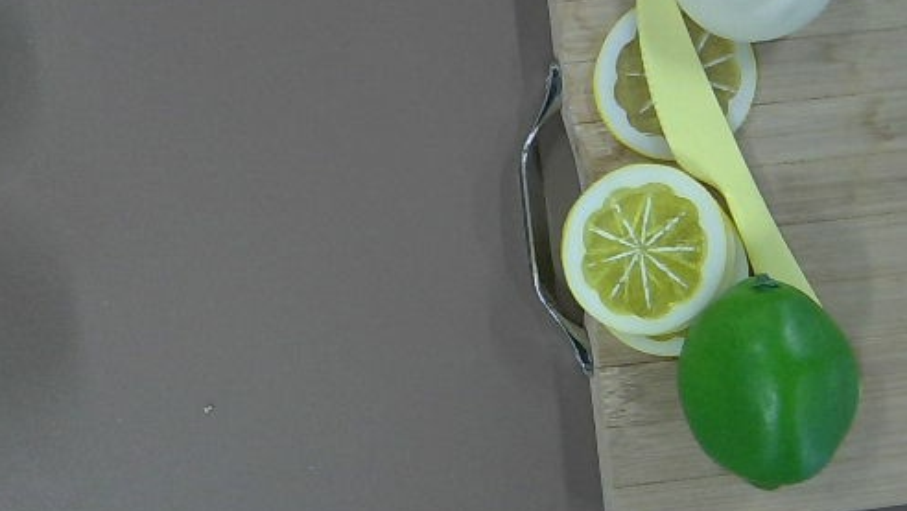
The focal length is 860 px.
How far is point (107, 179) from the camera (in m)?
0.328
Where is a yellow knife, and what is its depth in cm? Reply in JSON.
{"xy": [701, 137], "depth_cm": 30.4}
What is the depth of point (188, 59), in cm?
32.7
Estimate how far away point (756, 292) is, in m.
0.278
